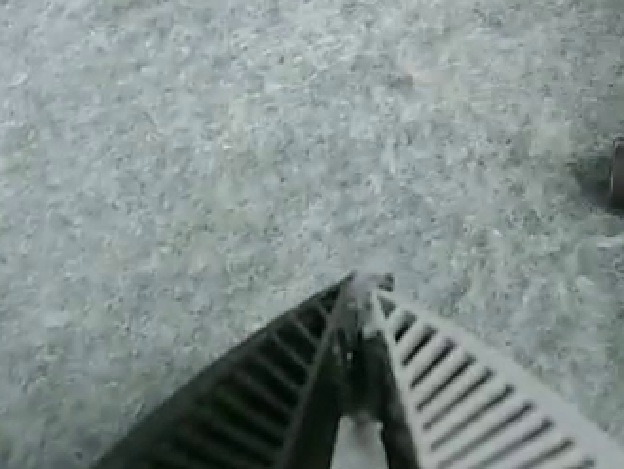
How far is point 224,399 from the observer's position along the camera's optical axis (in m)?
0.106

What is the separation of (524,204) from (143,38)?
0.149m

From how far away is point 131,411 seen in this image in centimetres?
22.2

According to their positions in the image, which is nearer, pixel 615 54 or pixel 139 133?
pixel 615 54

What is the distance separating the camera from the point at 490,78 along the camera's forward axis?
0.801 ft

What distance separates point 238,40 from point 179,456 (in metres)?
0.207

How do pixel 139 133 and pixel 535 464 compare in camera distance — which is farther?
pixel 139 133

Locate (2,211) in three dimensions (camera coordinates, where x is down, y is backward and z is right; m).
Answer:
(-0.007, -0.272, -0.094)

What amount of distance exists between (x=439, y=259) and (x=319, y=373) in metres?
0.112

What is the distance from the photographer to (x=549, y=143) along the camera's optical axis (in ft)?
0.744

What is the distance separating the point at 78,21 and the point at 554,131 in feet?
0.583

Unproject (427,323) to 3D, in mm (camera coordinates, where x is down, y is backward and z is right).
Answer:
(12, -117, 16)

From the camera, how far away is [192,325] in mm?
231

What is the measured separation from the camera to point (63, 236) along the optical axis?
26.0cm

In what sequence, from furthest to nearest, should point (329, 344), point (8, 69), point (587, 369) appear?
point (8, 69) > point (587, 369) > point (329, 344)

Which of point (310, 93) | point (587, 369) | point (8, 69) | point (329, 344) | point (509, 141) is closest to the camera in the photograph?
point (329, 344)

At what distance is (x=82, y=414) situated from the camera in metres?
0.227

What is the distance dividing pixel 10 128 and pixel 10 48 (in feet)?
0.129

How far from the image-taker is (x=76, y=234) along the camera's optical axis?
10.20 inches

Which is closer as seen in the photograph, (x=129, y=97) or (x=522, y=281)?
(x=522, y=281)

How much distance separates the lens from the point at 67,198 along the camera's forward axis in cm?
26.8

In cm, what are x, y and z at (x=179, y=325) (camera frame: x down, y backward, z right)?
(2.4, -23.2, -3.5)

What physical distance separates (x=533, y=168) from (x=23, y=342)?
0.146 metres
